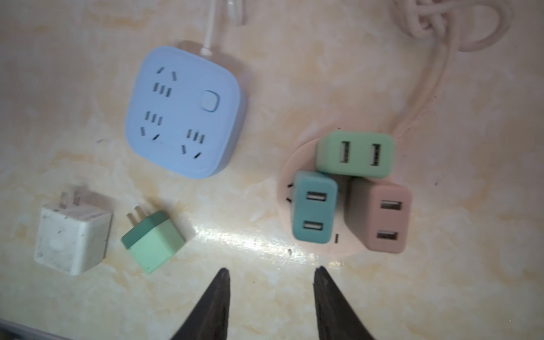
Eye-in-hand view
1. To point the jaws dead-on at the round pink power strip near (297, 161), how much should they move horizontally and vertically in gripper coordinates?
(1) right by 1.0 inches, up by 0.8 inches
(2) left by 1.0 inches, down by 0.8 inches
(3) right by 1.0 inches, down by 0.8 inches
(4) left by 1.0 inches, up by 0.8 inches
(1) right by 1.0 inches, up by 0.8 inches
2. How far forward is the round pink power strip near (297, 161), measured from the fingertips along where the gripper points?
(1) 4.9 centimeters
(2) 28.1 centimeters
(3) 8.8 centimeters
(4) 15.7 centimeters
(3) 8.8 centimeters
